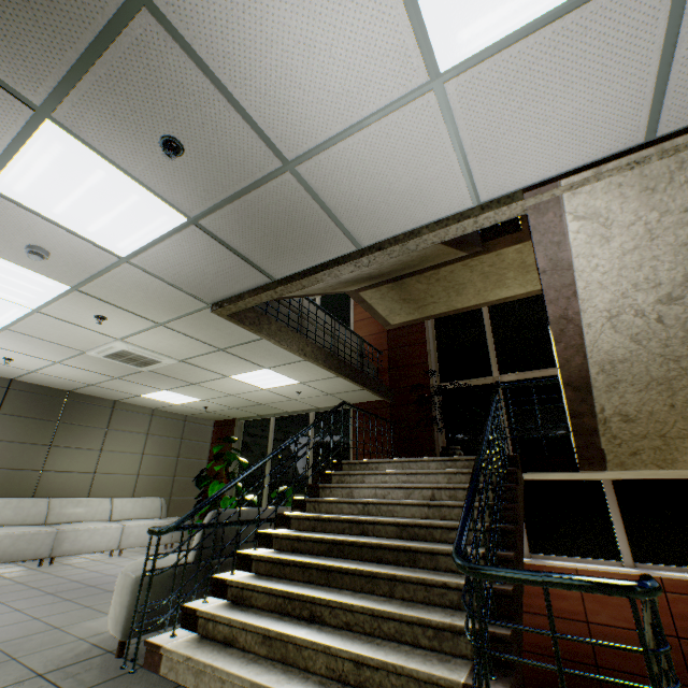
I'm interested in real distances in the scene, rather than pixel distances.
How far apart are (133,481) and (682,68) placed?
1078cm

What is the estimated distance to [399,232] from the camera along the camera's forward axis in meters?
2.86

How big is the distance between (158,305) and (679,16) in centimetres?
460

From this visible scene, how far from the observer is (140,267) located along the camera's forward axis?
3.38 meters

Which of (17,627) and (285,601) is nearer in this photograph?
(285,601)

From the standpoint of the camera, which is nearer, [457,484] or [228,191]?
[228,191]

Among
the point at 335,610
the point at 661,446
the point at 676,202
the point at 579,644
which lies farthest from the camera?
the point at 579,644

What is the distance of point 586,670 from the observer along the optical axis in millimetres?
4879

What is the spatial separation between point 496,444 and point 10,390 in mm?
8891

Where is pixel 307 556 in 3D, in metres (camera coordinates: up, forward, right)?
(-2.14, 3.46, -0.36)

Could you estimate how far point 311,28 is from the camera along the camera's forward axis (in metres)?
1.61

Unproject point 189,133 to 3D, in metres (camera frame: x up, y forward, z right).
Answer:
(1.28, 2.09, -0.94)

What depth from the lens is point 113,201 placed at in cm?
260

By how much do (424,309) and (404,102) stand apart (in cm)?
593

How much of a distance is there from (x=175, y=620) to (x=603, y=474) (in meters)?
5.00

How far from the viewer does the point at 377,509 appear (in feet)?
12.9

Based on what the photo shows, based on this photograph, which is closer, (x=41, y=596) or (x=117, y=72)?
(x=117, y=72)

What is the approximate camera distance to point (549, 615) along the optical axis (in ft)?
4.97

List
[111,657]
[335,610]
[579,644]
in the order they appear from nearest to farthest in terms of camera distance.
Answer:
[335,610] < [111,657] < [579,644]

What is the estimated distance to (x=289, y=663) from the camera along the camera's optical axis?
2.44m

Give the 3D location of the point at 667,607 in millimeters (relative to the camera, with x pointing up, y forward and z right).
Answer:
(-3599, 4691, 4406)

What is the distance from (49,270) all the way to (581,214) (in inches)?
185

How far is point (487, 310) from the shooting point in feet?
24.9
